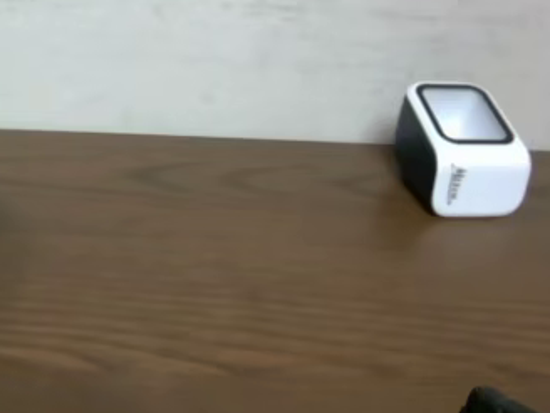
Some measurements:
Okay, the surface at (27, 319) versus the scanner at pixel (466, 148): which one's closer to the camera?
The surface at (27, 319), by the look of it.
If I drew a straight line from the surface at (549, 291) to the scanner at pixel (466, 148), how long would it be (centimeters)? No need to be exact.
I'd say 13 cm.
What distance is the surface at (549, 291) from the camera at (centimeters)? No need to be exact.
The depth is 43 cm.
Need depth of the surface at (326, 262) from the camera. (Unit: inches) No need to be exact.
I'd say 17 in.
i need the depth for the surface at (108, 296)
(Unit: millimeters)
Around 357 mm.
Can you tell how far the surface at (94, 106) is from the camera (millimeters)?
About 576 mm.
